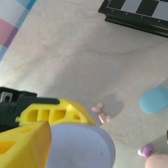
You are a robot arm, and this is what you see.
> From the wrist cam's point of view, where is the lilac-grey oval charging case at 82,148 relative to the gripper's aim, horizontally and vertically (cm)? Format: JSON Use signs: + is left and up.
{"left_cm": 1.7, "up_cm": -2.8}
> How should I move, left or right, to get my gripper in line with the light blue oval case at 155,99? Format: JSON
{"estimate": "right"}
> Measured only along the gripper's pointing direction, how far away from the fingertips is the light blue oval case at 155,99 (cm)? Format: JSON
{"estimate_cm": 18.6}
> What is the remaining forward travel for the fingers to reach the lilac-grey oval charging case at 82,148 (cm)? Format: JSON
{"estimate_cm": 1.0}
